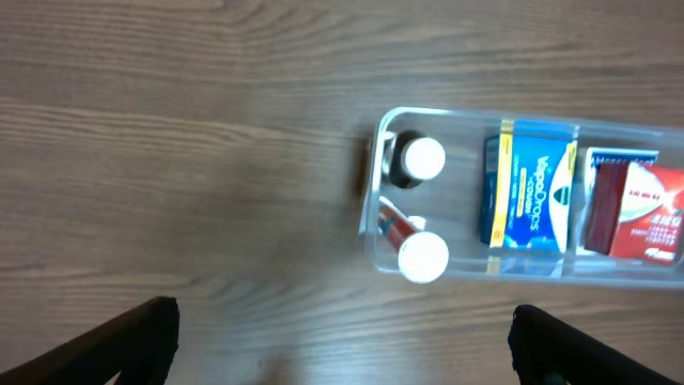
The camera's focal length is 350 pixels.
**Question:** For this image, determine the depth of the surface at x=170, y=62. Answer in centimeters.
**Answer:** roughly 34.0 cm

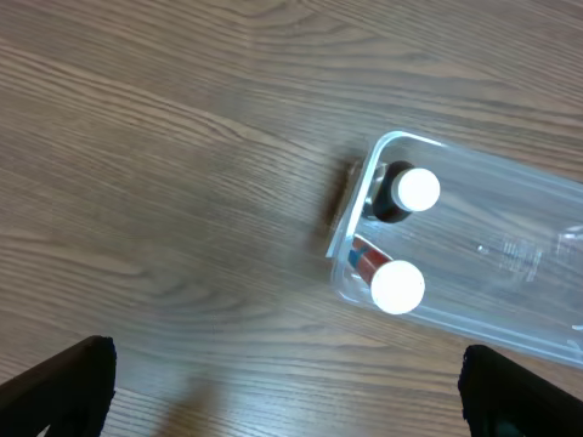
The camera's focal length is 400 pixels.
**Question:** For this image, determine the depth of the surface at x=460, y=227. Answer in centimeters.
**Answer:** roughly 39.4 cm

